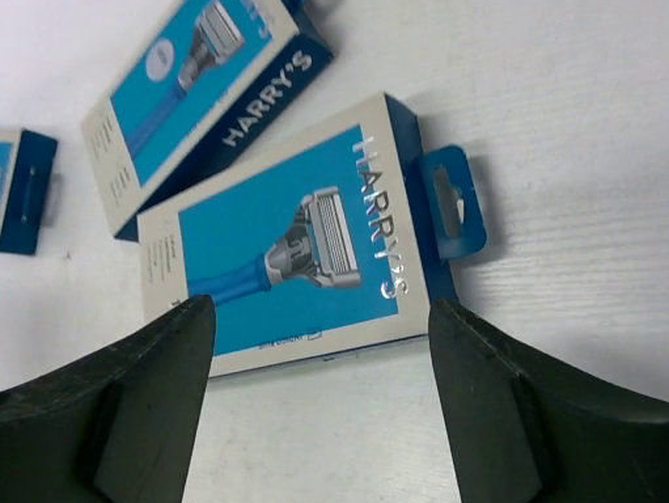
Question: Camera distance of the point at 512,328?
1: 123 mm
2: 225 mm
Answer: 2

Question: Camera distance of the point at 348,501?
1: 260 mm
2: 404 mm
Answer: 1

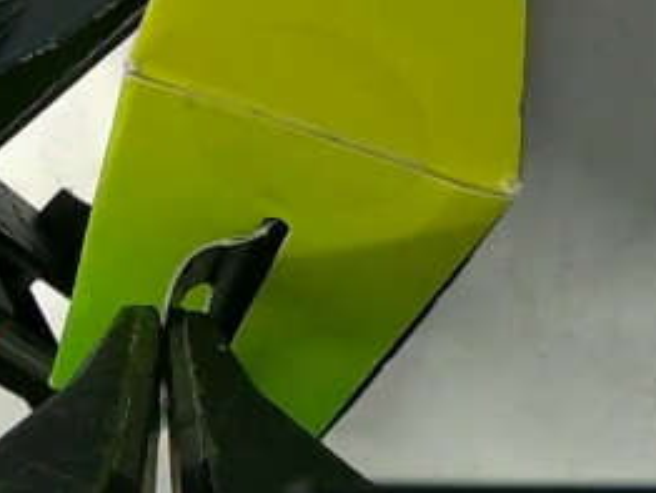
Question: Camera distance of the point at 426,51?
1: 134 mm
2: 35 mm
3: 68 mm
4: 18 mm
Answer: 1

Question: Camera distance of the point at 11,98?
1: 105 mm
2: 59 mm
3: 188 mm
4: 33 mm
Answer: 3

